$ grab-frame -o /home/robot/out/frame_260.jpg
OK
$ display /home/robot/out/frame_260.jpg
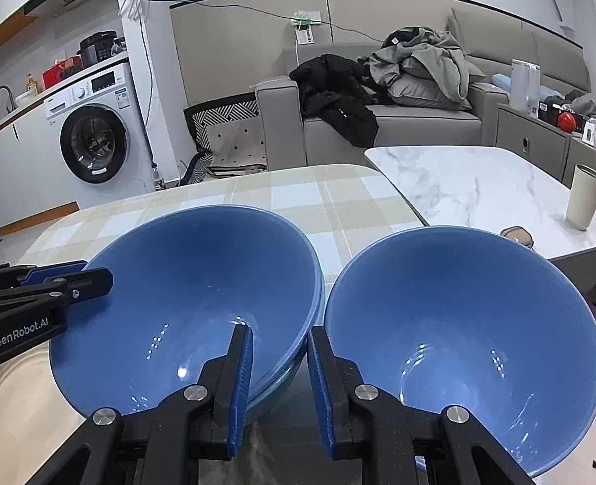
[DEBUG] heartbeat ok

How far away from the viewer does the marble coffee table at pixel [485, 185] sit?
Approximately 0.71m
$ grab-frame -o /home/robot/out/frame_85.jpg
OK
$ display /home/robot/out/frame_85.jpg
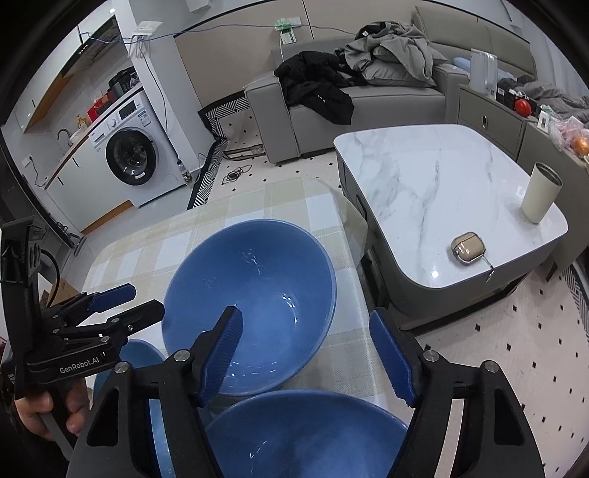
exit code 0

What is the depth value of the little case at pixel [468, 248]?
Approximately 0.35m
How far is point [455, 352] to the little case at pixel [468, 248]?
Approximately 0.45m
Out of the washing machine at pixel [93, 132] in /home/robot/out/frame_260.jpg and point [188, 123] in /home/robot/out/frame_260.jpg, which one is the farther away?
Point [188, 123] in /home/robot/out/frame_260.jpg
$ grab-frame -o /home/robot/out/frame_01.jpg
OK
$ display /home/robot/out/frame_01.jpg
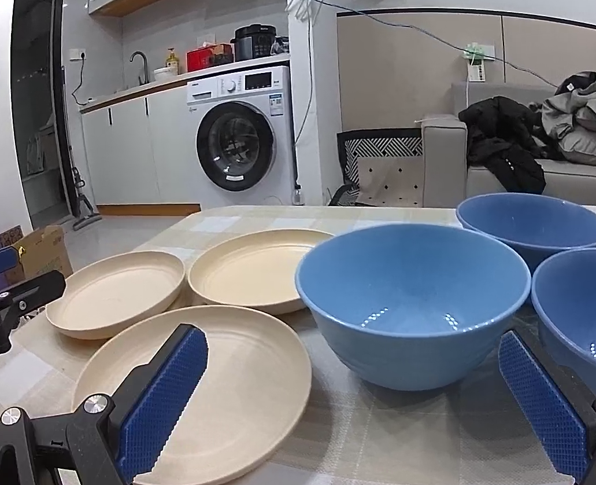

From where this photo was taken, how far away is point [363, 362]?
Approximately 0.23m
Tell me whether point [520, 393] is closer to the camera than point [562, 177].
Yes
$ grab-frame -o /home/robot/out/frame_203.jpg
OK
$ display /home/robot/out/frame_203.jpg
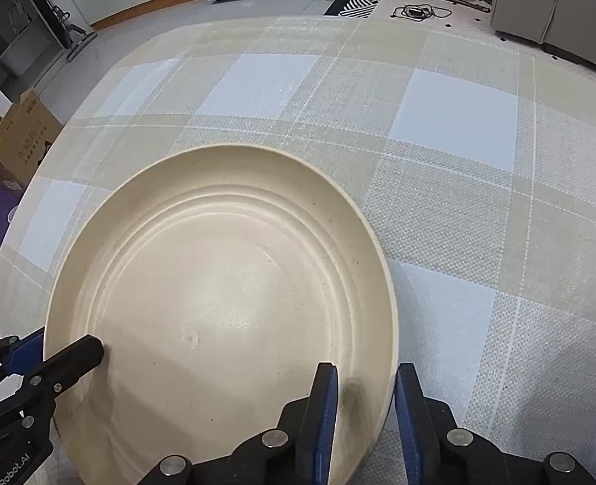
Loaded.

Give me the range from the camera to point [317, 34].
Approximately 0.27m
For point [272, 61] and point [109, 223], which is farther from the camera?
Point [272, 61]
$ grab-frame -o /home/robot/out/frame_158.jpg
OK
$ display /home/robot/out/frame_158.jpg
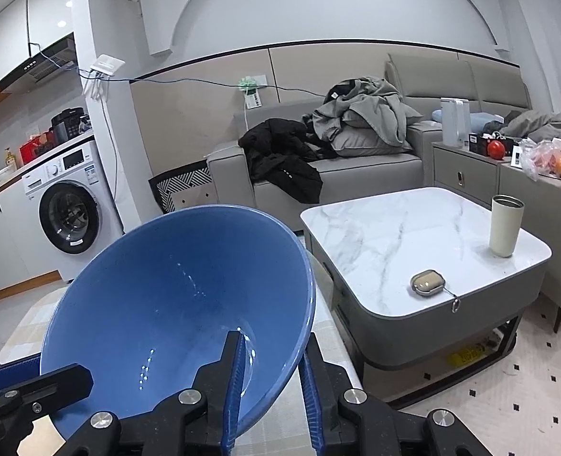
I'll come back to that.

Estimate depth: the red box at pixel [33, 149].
Approximately 1.78m
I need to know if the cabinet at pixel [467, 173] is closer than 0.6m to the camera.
No
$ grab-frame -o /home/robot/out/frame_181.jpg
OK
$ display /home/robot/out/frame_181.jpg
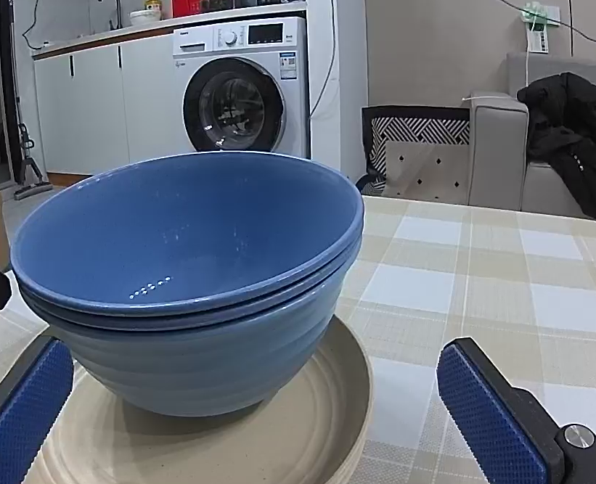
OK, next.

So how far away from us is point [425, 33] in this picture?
Approximately 2.18m
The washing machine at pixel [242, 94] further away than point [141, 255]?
Yes
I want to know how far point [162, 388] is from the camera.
Approximately 0.18m
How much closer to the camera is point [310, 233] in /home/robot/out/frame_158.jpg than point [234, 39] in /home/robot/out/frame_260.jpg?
0.95m
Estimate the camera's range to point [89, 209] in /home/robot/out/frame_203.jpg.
Approximately 0.24m
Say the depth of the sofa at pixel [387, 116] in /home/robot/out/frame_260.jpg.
Approximately 1.48m
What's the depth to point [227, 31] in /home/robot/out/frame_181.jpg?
Approximately 1.90m
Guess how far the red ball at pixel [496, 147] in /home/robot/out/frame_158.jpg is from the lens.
Approximately 0.96m
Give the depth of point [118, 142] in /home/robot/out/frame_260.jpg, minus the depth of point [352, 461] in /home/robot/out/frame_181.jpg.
1.36m
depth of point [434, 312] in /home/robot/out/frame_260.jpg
Approximately 0.22m
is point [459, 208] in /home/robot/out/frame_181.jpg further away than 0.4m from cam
Yes
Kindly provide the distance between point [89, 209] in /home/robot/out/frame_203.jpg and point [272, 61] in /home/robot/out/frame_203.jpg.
Approximately 0.19m
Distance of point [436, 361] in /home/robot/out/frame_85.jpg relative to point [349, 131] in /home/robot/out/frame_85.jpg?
Approximately 1.49m
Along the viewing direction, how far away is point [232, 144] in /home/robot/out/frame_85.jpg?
Approximately 1.92m
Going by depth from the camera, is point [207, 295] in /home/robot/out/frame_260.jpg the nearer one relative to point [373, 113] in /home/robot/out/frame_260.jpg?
Yes
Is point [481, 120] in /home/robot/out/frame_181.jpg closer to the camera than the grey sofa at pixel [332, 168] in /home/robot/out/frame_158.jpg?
Yes
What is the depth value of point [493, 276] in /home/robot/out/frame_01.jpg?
Approximately 0.27m
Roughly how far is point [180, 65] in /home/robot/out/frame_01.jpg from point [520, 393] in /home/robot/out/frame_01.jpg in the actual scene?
Approximately 3.27m
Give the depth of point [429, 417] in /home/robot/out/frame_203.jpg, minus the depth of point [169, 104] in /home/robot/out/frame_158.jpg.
-2.09m
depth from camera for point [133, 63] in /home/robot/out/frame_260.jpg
Approximately 1.36m
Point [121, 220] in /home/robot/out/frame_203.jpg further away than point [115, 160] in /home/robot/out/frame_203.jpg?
No
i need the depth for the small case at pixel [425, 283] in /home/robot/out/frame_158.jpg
Approximately 0.55m
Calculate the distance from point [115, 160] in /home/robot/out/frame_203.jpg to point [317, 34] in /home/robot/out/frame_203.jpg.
Approximately 0.20m
